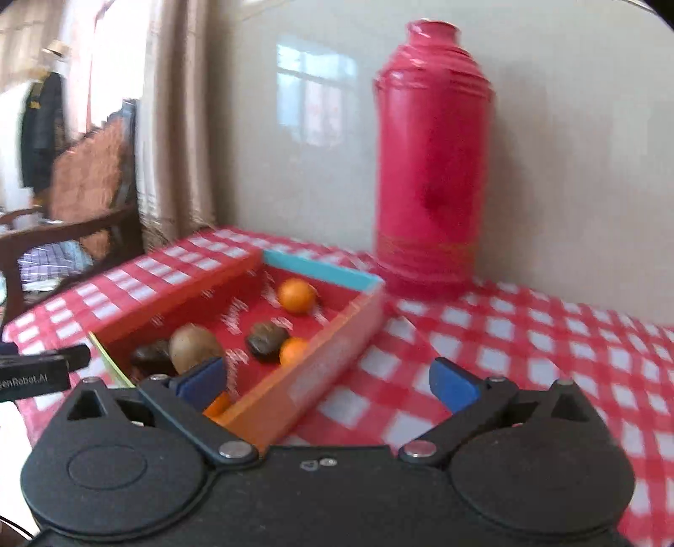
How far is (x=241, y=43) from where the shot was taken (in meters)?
0.559

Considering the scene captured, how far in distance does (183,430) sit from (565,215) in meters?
0.525

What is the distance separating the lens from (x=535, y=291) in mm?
419

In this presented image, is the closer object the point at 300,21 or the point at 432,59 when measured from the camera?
the point at 432,59

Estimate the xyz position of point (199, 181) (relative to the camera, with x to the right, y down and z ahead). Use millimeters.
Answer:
(-315, -253, 688)

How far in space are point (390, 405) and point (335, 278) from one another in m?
0.161

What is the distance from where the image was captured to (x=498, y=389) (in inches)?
3.22

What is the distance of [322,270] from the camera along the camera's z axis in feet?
1.191

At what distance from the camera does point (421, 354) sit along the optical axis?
0.304m

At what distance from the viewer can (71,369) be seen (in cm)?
16.0

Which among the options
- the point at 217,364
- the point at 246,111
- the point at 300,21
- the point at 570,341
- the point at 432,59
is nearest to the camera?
the point at 217,364

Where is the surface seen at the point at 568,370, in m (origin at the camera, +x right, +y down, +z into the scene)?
(0.257, 0.090, 0.255)

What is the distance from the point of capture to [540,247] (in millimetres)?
415

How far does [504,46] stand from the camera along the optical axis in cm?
31.9

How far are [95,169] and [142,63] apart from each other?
1.692 ft

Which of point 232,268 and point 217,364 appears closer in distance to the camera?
point 217,364

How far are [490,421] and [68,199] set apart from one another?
69.85 inches

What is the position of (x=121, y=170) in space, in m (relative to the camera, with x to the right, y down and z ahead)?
(-0.617, -0.344, 0.736)

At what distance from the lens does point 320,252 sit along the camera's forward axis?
0.555 meters

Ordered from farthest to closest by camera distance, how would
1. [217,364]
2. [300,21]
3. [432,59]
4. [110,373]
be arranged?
[300,21]
[432,59]
[110,373]
[217,364]

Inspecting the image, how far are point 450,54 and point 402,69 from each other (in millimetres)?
63

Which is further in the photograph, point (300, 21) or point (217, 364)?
point (300, 21)

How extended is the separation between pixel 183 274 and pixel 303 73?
44.6 centimetres
